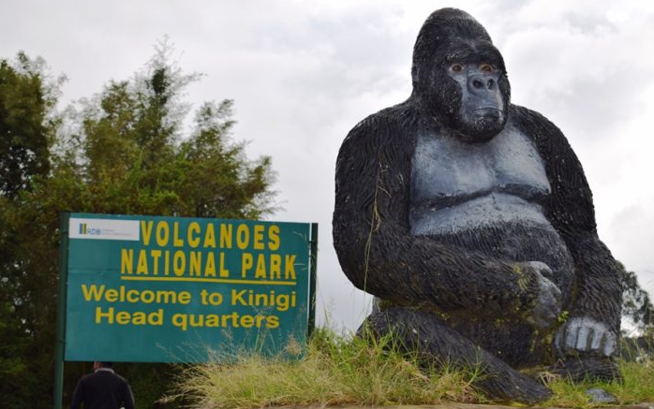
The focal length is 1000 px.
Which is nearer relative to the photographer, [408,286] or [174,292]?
[408,286]

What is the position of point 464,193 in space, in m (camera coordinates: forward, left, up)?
(4.35, -0.60, 0.05)

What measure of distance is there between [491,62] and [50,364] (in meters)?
14.6

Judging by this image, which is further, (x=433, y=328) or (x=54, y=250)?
(x=54, y=250)

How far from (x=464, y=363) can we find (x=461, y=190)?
0.79 meters

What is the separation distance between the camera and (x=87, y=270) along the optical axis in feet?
35.1

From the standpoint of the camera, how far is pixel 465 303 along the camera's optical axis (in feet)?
13.3

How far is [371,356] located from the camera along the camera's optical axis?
13.0ft

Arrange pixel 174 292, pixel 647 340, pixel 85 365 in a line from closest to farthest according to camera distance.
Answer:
pixel 647 340, pixel 174 292, pixel 85 365

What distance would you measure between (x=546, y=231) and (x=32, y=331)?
15951 millimetres

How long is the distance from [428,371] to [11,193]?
18.1m

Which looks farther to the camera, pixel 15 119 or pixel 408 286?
pixel 15 119

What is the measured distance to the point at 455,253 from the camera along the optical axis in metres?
4.10

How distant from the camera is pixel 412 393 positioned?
149 inches

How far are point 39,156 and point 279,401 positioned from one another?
58.6 feet

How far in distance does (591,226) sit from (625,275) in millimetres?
2963

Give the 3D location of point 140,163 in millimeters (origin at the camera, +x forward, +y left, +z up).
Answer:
(18871, 3530, 779)

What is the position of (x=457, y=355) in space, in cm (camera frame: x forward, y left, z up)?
(399, -52, -60)

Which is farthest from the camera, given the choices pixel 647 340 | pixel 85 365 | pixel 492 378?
pixel 85 365

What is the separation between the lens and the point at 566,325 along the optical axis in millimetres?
4270

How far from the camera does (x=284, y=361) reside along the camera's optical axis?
482 centimetres

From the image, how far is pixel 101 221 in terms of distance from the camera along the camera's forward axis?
423 inches

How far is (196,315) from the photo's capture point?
10.7 m
